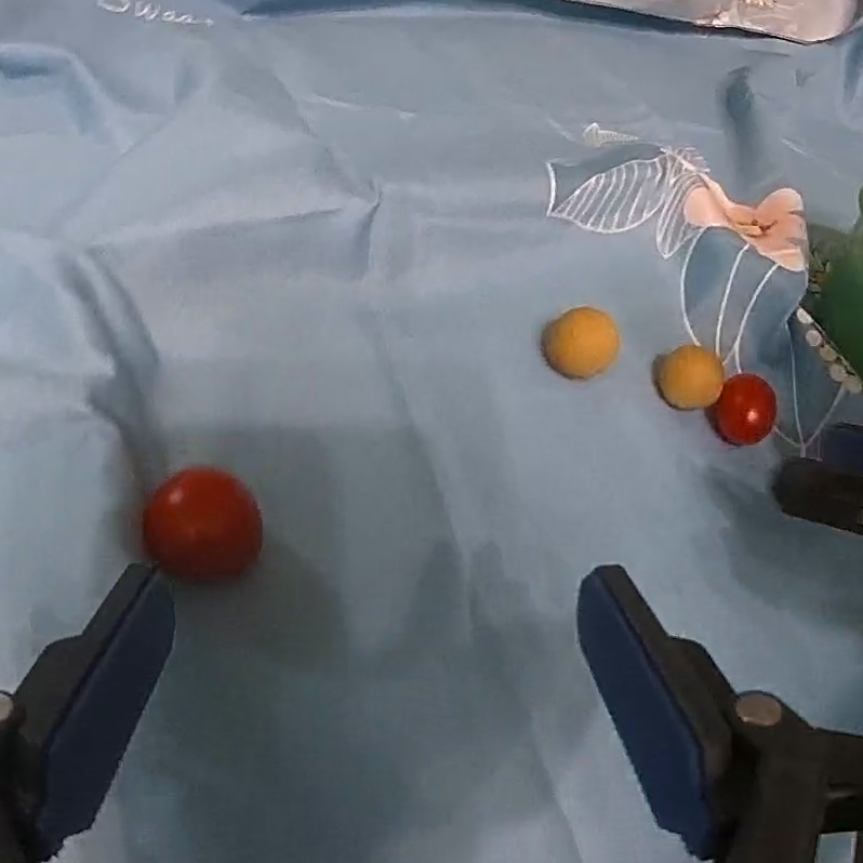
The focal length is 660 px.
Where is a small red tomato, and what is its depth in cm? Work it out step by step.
Location: (200, 518)
Edge pixels: (202, 467), (202, 581)
Span in the image = 581 − 467 = 114 px
Physical span ≈ 3.0 cm
Distance from the camera = focal length × physical span ÷ span in the image = 660 × 3.0 ÷ 114 = 17.4 cm
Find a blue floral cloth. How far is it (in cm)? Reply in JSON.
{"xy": [176, 167], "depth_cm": 24.0}
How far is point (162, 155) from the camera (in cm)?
24.7
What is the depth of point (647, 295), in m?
0.28
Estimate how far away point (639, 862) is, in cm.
14.1
